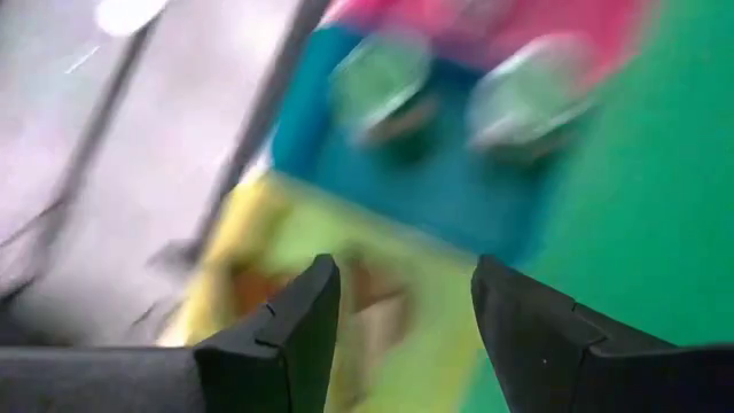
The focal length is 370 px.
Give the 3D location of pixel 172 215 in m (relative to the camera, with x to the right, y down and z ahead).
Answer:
(-0.706, 0.019, 1.319)

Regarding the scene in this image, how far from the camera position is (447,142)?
28.5 cm

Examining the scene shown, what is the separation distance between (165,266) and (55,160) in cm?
71.9

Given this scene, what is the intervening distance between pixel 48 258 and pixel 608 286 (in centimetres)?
185.0

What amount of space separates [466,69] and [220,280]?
23.7 cm

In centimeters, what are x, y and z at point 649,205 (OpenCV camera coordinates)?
(18.8, -0.3, 24.8)

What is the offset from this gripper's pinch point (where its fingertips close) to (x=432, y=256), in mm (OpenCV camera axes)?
(36, 15, 164)

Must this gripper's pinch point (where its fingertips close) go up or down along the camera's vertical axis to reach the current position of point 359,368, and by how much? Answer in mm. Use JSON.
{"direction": "down", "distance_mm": 96}

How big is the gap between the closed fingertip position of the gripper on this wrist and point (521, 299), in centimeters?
4.0

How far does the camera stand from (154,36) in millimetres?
1435

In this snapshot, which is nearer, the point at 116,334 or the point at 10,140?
the point at 116,334

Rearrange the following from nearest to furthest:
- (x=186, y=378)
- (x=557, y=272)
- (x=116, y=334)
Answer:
(x=186, y=378) → (x=557, y=272) → (x=116, y=334)

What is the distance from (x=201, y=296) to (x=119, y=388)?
0.742ft

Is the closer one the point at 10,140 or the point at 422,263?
the point at 422,263

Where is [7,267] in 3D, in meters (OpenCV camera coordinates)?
(-1.453, 0.232, 1.474)

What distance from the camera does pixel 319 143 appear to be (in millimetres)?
305

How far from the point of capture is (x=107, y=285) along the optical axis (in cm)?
134.9

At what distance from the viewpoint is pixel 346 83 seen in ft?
0.621

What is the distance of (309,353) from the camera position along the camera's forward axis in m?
0.070

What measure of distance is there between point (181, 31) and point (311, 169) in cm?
144.0

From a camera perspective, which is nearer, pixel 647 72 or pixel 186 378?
pixel 186 378

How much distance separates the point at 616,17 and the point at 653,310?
0.678 feet

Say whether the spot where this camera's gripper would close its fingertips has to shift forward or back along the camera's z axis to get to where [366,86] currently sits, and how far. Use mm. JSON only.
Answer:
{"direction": "forward", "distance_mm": 77}

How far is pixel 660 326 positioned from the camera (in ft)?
0.775

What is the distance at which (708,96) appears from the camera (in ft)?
0.818

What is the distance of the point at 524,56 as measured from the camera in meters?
0.173

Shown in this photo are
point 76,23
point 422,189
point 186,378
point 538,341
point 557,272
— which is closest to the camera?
point 186,378
